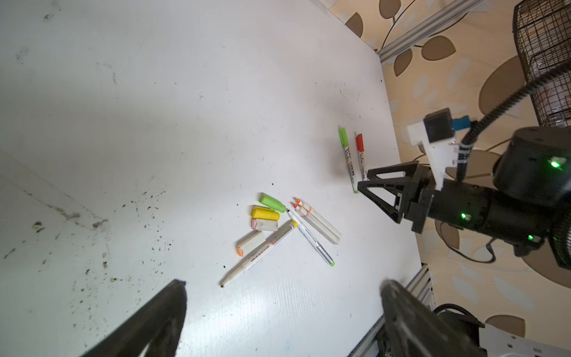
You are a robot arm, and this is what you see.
> If the gripper wants to steer clear of the green-ended pen at (x=310, y=238), which way should it move laterally?
left
> If the gripper were moved to the right, would it end up farther from the yellow-ended pen at (x=262, y=250)? Write 1 for yes and 0 for no.
1
> So if the arm pushes the gripper 5.4 cm forward, do the fingertips end up past the yellow-ended pen at (x=262, y=250) or not? Write 1 for yes and 0 for no.
0
> Could you check whether the gripper is right or left of the loose green cap at (x=272, y=202) in this image?
right
